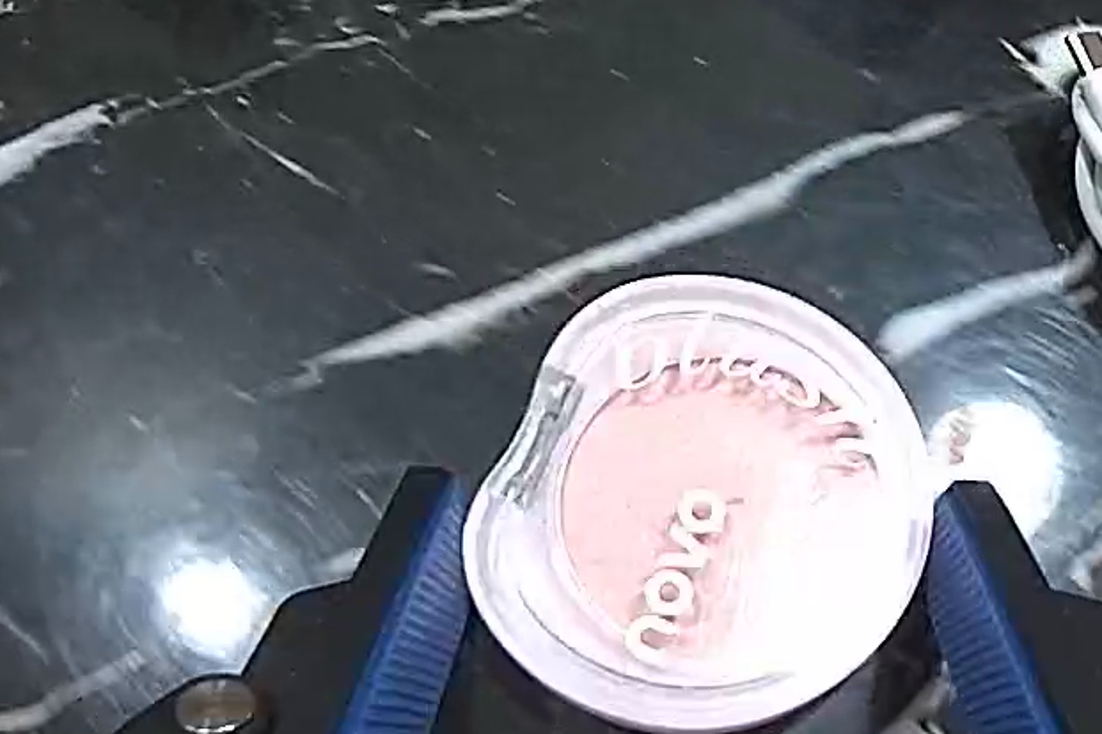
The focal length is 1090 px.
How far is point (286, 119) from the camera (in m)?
0.158
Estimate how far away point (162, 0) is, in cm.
17.0
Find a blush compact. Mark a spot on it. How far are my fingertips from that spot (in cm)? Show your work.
Where the fingertips would meet: at (687, 499), depth ≈ 13.1 cm
Blush compact: at (698, 532), depth ≈ 11.9 cm
Forward = object depth - fingertip depth = 11.9 - 13.1 = -1.2 cm
Right of the fingertips ≈ 0.1 cm
Down from the fingertips ≈ 0.1 cm
Straight-line distance = √(forward² + right² + down²) = √((-1.2)² + 0.1² + 0.1²) = 1.2 cm
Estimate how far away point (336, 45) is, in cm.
16.7
